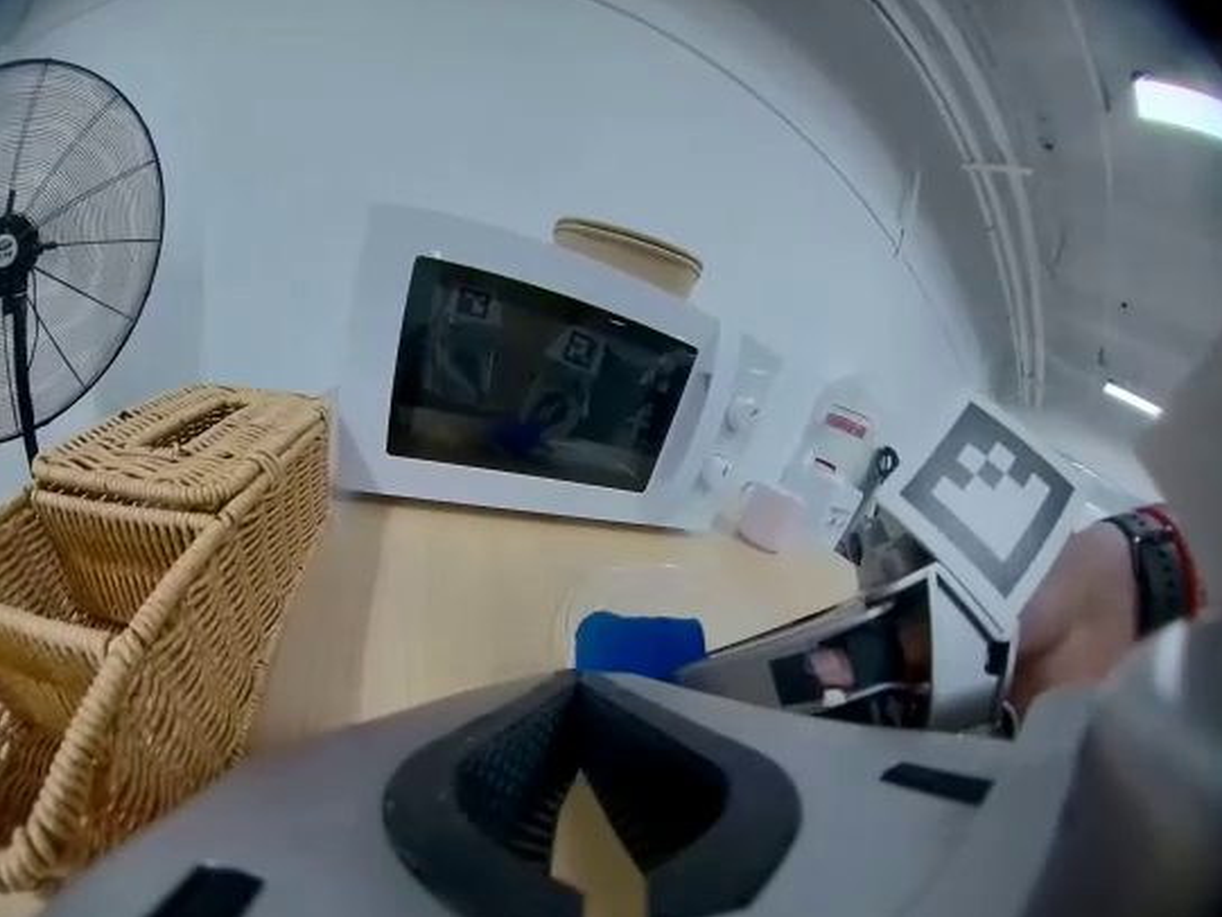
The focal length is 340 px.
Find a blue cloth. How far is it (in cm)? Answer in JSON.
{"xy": [653, 647], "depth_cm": 16.2}
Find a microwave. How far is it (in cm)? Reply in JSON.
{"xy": [513, 373], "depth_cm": 28.5}
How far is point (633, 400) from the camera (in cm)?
33.0
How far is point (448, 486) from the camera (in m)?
0.311
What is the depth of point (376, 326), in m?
0.230
